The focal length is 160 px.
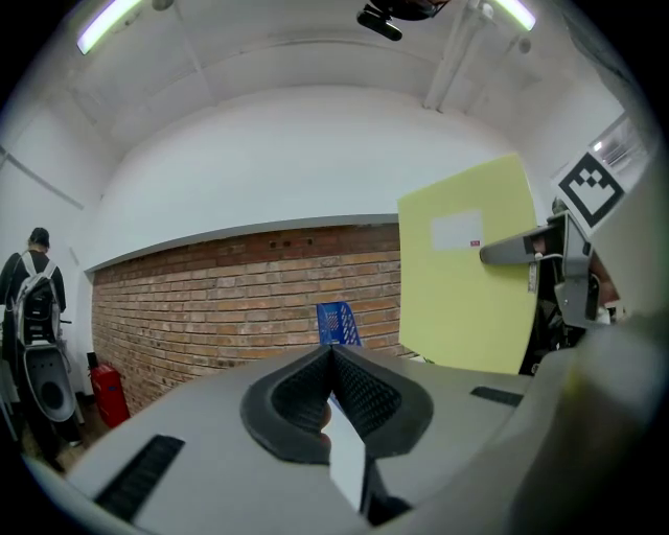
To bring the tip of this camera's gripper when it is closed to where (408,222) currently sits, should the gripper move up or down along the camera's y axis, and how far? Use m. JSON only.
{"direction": "up", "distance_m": 0.147}

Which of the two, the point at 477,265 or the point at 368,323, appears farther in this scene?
the point at 368,323

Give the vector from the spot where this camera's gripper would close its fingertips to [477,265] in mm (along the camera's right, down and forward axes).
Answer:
(190, -56, 62)

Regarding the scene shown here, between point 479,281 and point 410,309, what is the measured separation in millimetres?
146

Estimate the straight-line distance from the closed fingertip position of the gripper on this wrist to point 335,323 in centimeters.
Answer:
41.7

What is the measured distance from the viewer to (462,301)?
0.191 meters

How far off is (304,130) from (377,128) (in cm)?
46.7

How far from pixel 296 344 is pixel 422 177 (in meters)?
1.060

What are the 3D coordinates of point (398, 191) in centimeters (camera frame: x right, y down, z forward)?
(32.1, -37.0, 68.9)

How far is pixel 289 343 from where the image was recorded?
0.661 m

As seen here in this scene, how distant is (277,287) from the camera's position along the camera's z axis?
0.716m

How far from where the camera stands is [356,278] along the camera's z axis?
0.739 meters

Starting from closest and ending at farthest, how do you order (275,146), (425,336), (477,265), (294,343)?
(477,265), (425,336), (294,343), (275,146)

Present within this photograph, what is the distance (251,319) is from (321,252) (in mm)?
464

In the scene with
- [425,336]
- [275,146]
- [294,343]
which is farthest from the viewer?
[275,146]

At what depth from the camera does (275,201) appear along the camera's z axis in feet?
2.166

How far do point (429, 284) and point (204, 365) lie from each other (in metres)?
1.024

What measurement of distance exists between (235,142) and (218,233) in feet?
2.138

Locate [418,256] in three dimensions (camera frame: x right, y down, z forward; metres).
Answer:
(0.162, -0.021, 0.275)

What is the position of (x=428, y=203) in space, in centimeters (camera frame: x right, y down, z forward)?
(17.1, -11.6, 24.5)

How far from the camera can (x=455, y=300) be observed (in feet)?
0.664

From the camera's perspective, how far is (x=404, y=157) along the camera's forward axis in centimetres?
74.2

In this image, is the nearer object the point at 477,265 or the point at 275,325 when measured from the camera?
the point at 477,265

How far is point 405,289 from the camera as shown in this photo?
308mm

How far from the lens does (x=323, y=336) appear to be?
1.478ft

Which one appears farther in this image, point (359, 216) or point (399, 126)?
point (399, 126)

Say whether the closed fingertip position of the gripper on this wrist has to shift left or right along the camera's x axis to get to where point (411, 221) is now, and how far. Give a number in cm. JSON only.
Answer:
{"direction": "right", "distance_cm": 14.9}
